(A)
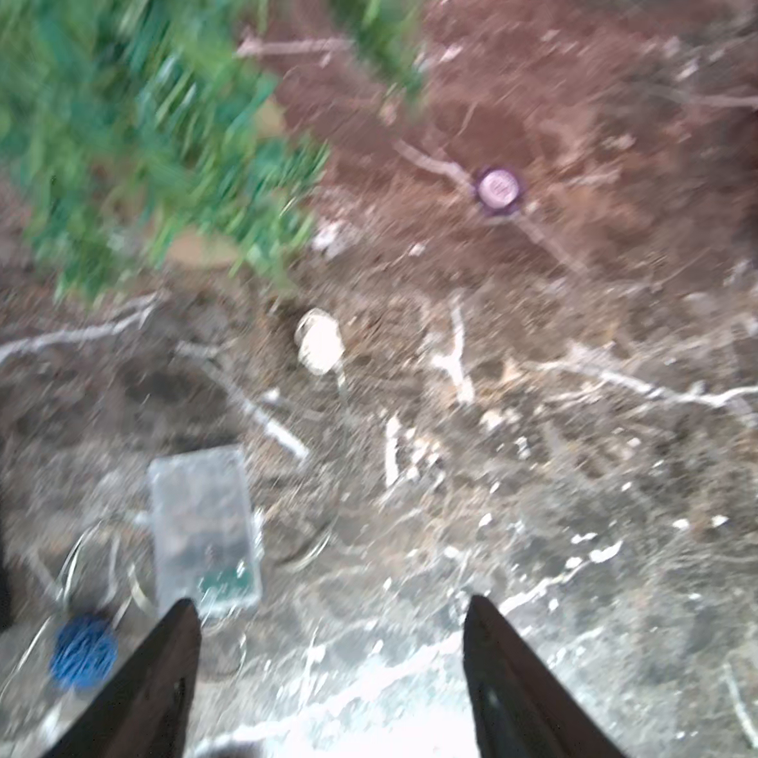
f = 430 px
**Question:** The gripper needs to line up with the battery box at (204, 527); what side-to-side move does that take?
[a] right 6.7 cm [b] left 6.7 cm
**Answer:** b

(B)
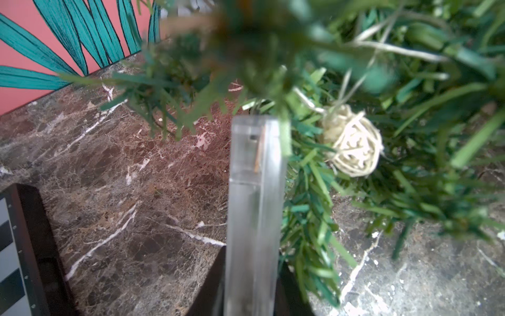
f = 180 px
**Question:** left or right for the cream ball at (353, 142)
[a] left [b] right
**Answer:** b

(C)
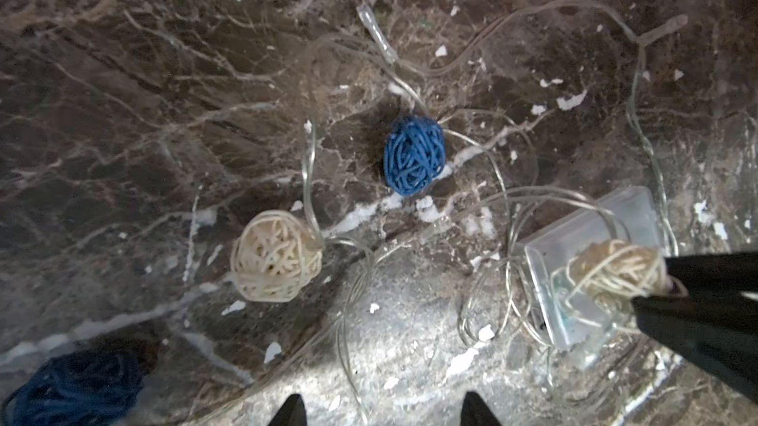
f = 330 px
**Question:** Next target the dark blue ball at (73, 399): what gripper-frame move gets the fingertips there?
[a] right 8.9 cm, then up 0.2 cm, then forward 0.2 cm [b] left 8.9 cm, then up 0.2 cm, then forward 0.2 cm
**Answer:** b

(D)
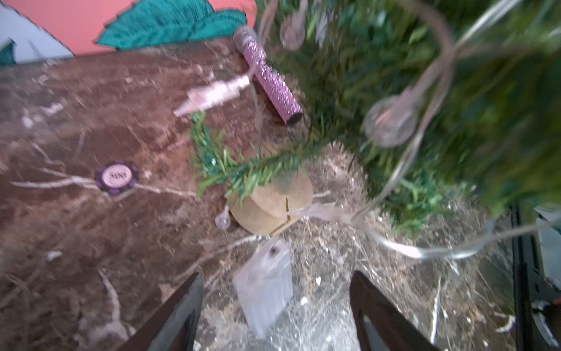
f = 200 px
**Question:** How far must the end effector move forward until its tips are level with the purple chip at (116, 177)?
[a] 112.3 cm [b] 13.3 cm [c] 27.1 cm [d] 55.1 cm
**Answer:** b

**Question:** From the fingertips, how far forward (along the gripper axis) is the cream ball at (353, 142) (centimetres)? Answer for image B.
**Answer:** 1.2 cm

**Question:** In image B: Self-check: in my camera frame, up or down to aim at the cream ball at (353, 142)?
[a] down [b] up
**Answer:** b

